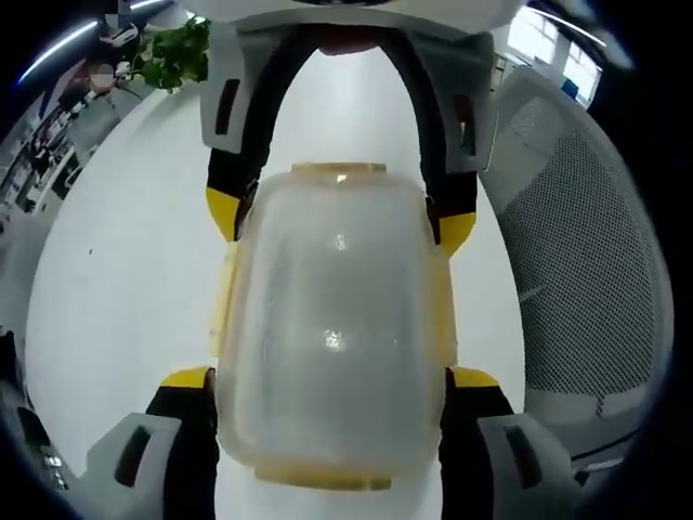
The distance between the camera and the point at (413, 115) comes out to 11 in.
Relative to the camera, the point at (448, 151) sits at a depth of 3 in.
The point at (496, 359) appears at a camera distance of 6 in.
